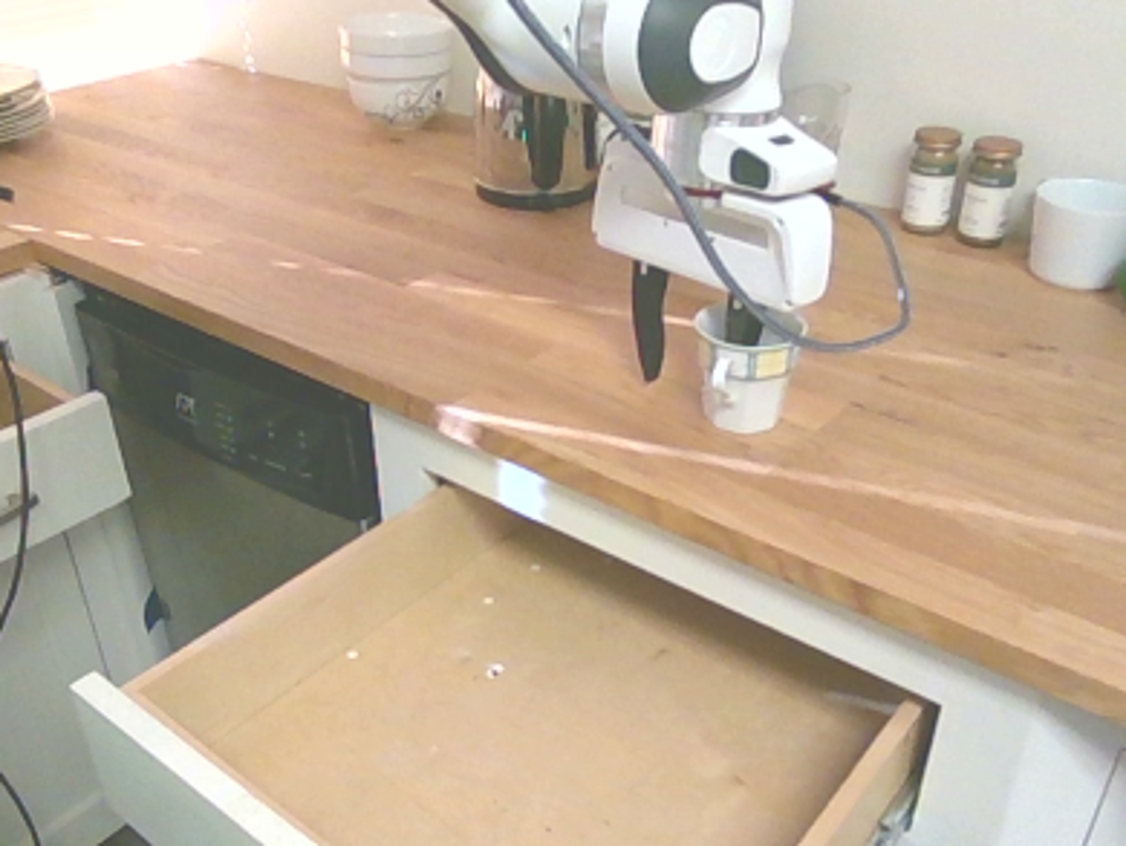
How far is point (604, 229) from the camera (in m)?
0.871
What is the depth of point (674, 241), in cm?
82.1
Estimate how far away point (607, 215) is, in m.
0.865
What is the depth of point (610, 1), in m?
0.652
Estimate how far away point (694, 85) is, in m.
0.666
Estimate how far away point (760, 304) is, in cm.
79.0
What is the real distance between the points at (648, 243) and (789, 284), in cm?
13.1
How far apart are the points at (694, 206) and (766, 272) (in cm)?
7.7
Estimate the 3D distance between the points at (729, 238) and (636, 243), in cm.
9.0
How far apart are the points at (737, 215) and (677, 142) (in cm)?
6.5
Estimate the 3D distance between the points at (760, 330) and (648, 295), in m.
0.099
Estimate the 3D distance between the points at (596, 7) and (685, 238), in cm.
20.0
